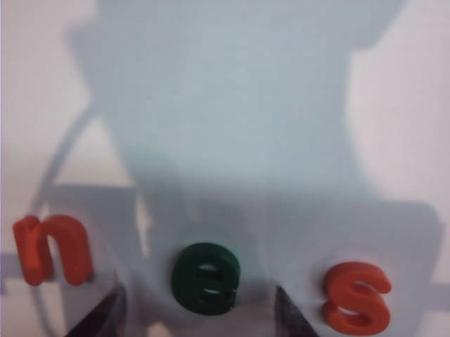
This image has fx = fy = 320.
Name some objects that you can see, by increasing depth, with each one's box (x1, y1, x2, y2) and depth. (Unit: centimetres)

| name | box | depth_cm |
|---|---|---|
| red letter s | [323, 262, 392, 336] | 10.1 |
| red letter n | [13, 215, 93, 286] | 10.4 |

